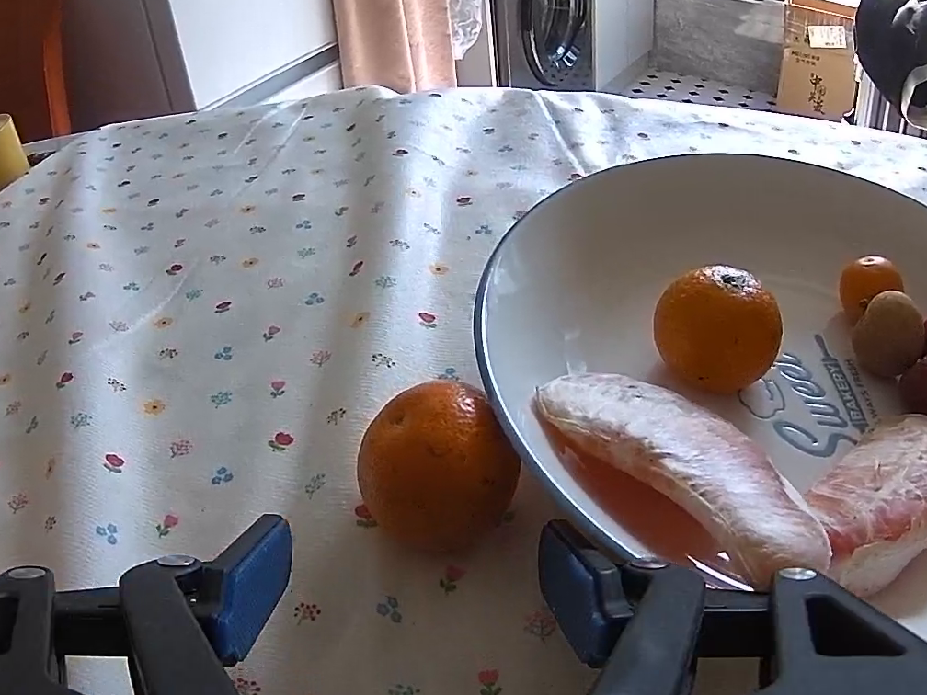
The large orange near 438,461 is approximately four centimetres in width.
The large orange near 438,461 lies at roughly sixteen centimetres from the camera.
The estimated depth of the wide white plate near 576,279 from the camera is twenty-two centimetres.
